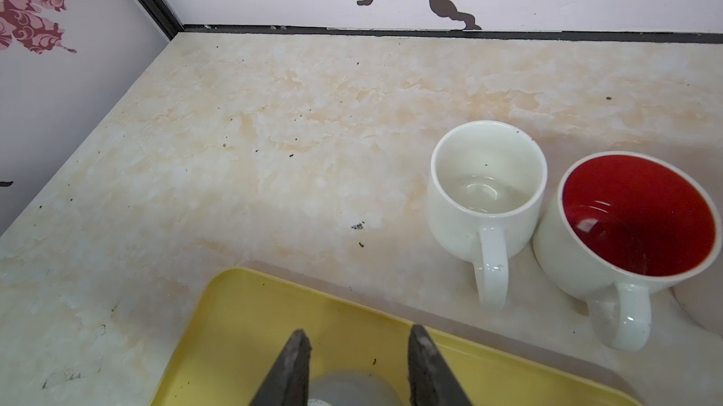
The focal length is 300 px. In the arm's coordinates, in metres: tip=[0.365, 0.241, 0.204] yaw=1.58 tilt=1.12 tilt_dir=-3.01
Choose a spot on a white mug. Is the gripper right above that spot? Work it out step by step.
White mug: pixel (628, 235)
Spot straight below the gripper: (416, 388)
Gap right in the image ≈ 0.187 m
Gap up in the image ≈ 0.097 m
Image right, in the arm's axes = (cos(yaw), sin(yaw)) = (cos(1.58), sin(1.58)) = (-0.009, 1.000)
Image up, in the arm's axes = (-sin(yaw), cos(yaw)) = (-1.000, -0.009)
Move = gap right × image right + gap up × image up = 0.187 × (-0.009, 1.000) + 0.097 × (-1.000, -0.009) = (-0.099, 0.186) m
Target = tip + move = (0.365, 0.241) + (-0.099, 0.186) = (0.266, 0.427) m
Length of the move = √((-0.099)² + 0.186²) = 0.211 m
Lined up (within 0.02 m)? 0.211 ≥ 0.02, so no
